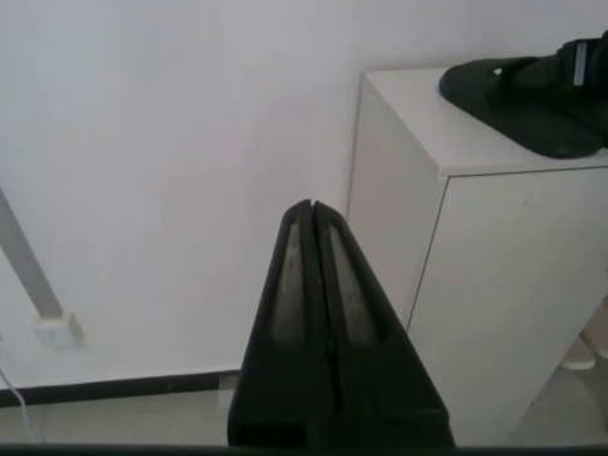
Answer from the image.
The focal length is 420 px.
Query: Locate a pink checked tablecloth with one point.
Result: I'd need a view that shows the pink checked tablecloth, and this one doesn't.
Query: What's the range from the camera to the cabinet at <509, 253>?
Result: The cabinet at <509, 253> sits 0.424 m from the camera.
